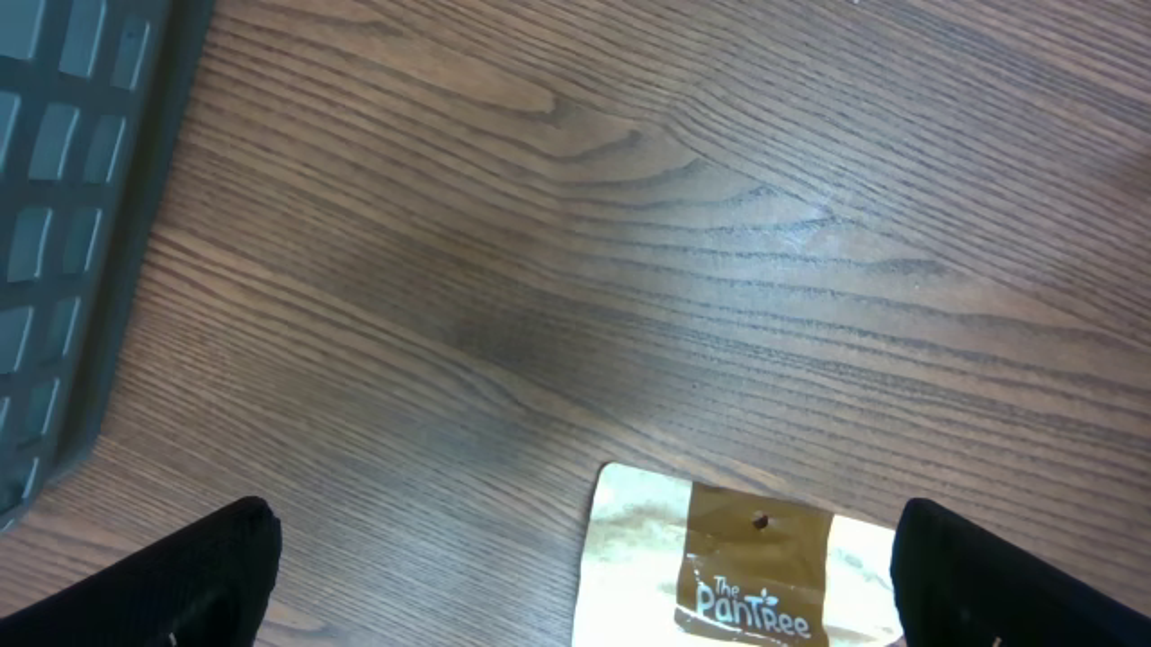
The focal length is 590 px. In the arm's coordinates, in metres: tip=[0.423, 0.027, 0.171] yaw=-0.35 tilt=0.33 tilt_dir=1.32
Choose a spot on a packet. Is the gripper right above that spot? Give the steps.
Packet: pixel (716, 565)
Going straight down, the gripper lands at: (589, 350)
Gap right in the image ≈ 0.063 m
Gap up in the image ≈ -0.105 m
Image right, in the arm's axes = (cos(yaw), sin(yaw)) = (cos(-0.35), sin(-0.35)) = (0.939, -0.343)
Image up, in the arm's axes = (-sin(yaw), cos(yaw)) = (0.343, 0.939)
Move = gap right * image right + gap up * image up = 0.063 * (0.939, -0.343) + (-0.105) * (0.343, 0.939) = (0.023, -0.120) m
Target = tip + move = (0.423, 0.027) + (0.023, -0.120) = (0.446, -0.093) m
Length of the move = sqrt(0.023^2 + (-0.120)^2) = 0.122 m
Lined up (within 0.02 m)? 0.122 >= 0.02, so no
